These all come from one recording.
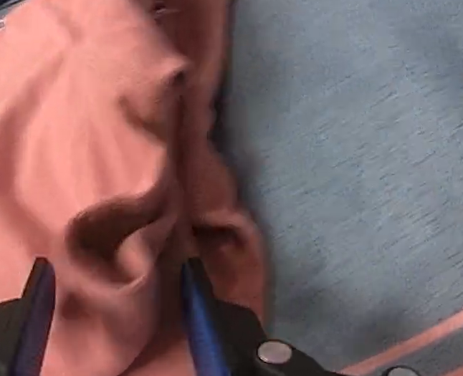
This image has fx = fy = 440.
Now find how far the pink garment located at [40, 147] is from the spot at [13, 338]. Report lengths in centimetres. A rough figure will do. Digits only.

11

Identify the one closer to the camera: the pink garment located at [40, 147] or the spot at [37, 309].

spot at [37, 309]

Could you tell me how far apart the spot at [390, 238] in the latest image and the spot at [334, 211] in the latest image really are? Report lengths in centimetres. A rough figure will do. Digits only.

2

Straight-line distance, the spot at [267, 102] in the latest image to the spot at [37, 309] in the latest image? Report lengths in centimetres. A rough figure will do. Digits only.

11

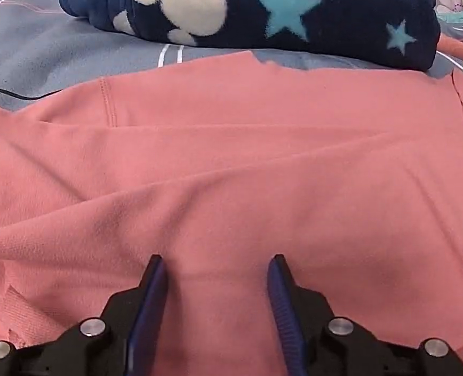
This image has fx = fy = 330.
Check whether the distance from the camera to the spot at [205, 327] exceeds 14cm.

no

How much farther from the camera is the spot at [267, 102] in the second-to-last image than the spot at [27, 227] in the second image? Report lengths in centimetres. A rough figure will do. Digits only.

6

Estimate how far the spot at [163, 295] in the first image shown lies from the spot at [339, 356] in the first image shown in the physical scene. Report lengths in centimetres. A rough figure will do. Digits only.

5

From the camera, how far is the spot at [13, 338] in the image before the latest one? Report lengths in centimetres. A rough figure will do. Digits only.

8

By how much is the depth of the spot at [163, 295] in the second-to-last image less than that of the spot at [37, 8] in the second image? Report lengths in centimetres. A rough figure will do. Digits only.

25

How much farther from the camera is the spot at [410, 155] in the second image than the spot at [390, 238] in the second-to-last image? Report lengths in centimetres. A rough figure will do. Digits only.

3

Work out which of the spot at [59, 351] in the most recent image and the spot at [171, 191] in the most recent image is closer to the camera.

spot at [59, 351] in the most recent image

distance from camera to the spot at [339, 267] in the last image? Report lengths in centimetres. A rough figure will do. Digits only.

12

